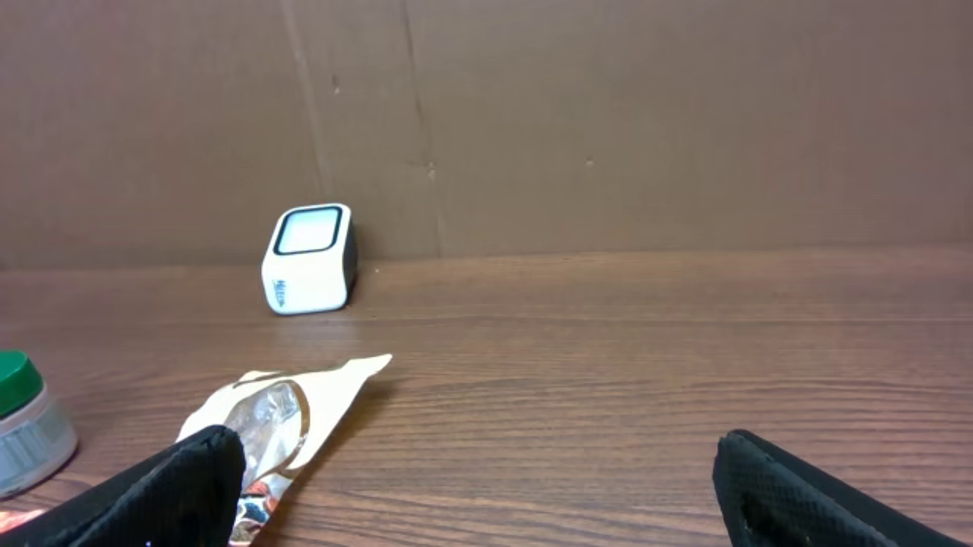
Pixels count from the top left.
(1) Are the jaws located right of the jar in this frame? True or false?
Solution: True.
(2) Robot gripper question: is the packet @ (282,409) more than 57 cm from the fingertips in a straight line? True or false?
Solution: False.
